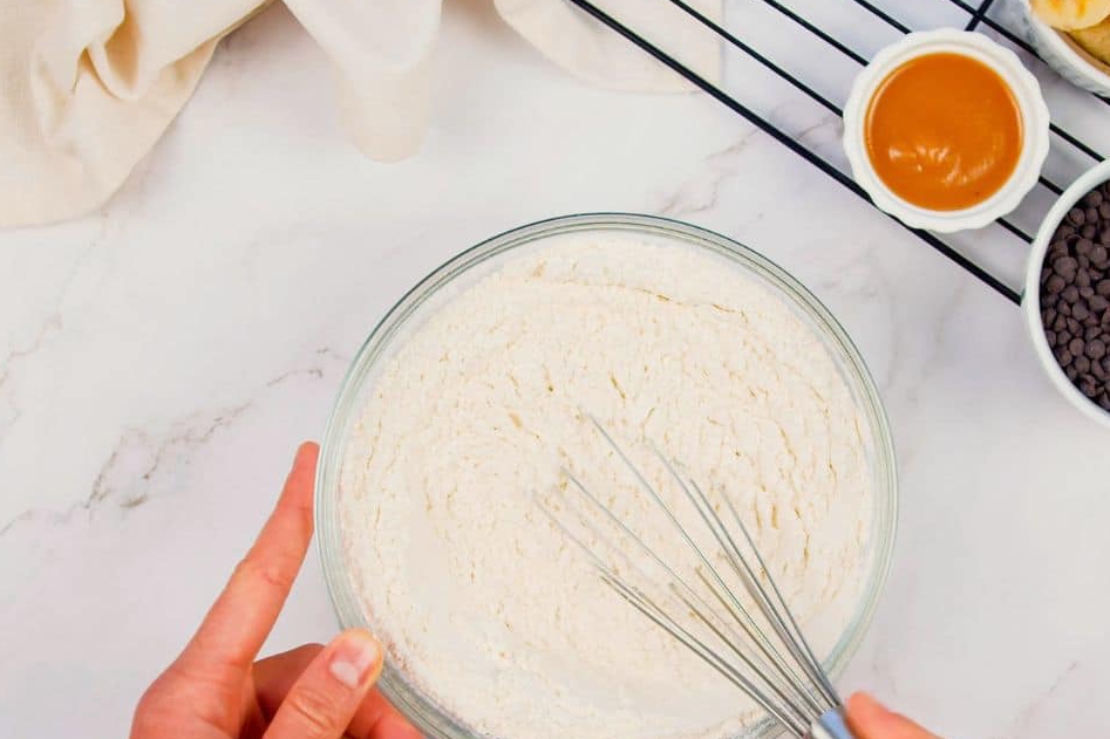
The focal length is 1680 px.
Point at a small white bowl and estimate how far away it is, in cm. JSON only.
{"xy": [1014, 86], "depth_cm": 62.2}
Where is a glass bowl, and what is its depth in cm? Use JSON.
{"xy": [395, 336], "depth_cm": 61.5}
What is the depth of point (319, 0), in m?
0.619
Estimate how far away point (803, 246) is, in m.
0.658
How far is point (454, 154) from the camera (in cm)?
66.1
